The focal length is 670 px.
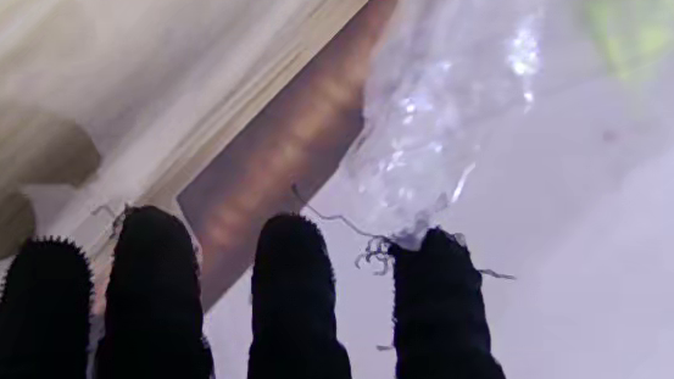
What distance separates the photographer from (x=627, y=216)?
0.319 metres

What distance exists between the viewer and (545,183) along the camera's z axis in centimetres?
32.1

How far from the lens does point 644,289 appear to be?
1.051 ft

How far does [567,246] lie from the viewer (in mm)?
323

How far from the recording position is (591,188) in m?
0.320
